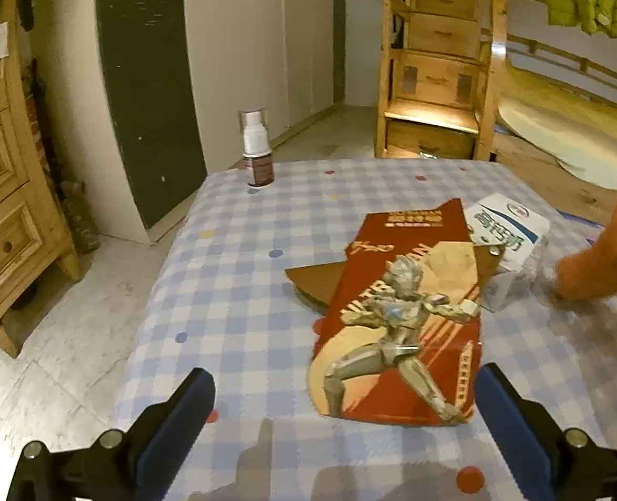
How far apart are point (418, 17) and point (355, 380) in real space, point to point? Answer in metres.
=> around 2.05 metres
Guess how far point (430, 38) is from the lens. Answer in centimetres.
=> around 151 centimetres
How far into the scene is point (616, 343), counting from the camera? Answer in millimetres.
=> around 157 millimetres
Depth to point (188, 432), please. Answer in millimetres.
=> around 82 millimetres
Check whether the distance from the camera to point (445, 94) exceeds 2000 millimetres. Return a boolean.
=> false
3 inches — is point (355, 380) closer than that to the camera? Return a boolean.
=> false
